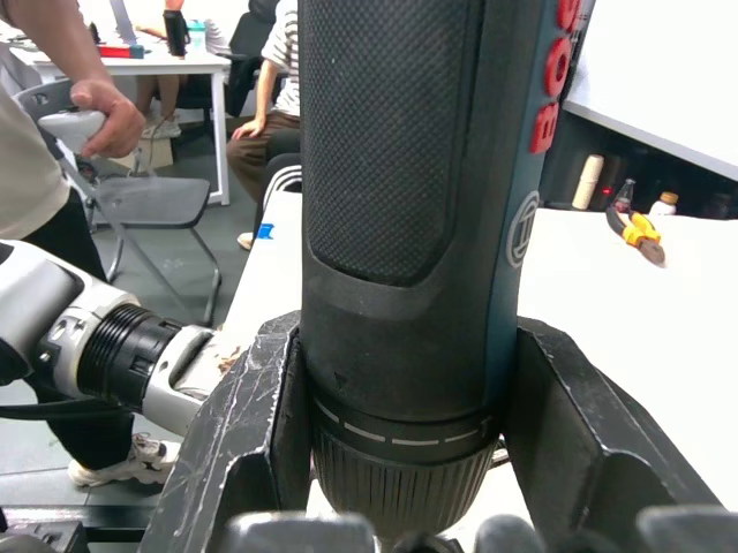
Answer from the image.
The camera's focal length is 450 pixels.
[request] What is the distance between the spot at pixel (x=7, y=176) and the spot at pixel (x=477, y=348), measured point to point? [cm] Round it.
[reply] 74 cm
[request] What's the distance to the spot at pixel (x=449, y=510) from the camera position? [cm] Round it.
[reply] 8 cm
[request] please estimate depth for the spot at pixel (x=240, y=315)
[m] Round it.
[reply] 0.39 m
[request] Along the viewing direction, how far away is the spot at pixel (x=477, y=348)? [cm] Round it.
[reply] 7 cm
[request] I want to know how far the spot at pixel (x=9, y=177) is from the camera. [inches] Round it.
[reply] 24 in
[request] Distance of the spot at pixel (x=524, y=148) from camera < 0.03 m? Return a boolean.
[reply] false
